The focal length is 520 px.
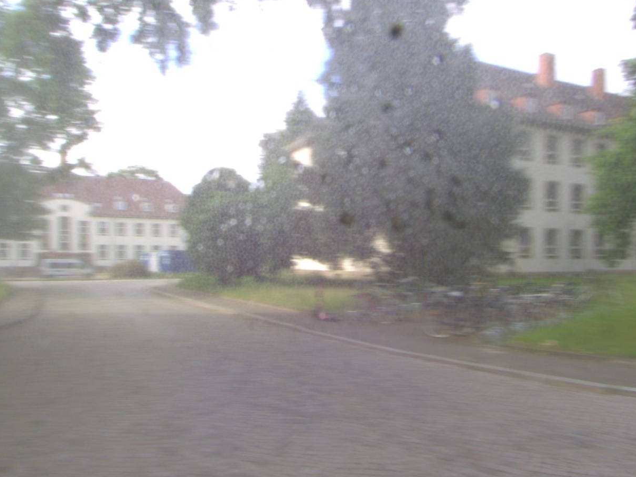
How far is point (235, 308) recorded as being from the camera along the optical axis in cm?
1843

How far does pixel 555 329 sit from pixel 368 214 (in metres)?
10.4

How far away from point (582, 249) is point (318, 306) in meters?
34.3

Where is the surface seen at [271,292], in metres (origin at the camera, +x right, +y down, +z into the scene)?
(-1.94, 2.16, 21.37)

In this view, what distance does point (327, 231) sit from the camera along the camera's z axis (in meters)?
21.3

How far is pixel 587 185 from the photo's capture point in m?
42.5

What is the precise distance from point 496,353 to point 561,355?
3.45 ft

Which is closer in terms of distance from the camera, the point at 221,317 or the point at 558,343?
the point at 558,343

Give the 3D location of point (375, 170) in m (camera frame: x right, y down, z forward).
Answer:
(2.19, -2.47, 20.08)

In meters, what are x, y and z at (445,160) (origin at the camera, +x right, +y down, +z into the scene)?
(4.88, -2.88, 20.26)

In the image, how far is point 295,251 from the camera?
1184 inches

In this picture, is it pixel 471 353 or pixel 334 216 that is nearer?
pixel 471 353

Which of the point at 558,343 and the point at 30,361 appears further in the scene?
the point at 558,343

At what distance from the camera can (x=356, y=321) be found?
46.9 feet

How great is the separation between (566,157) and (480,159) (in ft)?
70.4

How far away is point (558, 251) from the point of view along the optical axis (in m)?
40.7

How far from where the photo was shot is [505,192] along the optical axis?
22499 mm

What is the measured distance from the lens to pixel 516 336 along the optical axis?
34.2 feet

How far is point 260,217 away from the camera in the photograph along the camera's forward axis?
2764cm

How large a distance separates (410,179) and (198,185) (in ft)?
46.3

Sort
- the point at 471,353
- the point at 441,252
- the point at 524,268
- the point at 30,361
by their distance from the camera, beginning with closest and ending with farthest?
1. the point at 30,361
2. the point at 471,353
3. the point at 441,252
4. the point at 524,268

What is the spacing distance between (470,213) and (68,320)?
16.2 m

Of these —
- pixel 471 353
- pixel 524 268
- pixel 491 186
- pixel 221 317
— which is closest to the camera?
pixel 471 353
